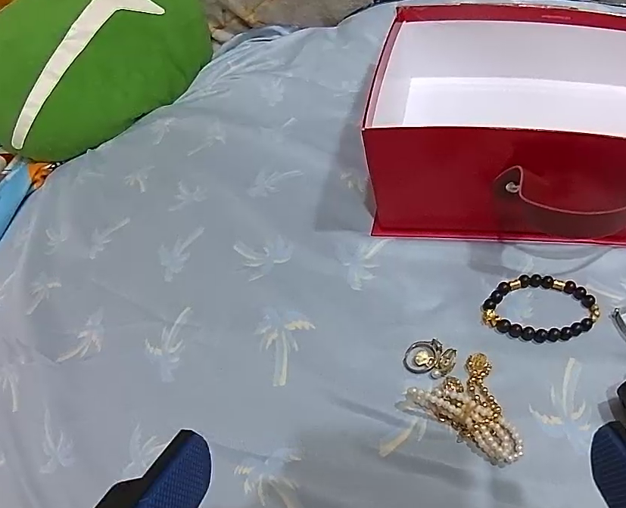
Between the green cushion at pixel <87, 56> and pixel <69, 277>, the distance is 0.32 m.
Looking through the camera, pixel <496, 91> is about 0.44 m away.
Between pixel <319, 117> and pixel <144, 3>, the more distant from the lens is pixel <144, 3>.
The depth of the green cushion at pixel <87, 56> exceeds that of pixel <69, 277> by 0.13 m.
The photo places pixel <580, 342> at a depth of 0.24 m.
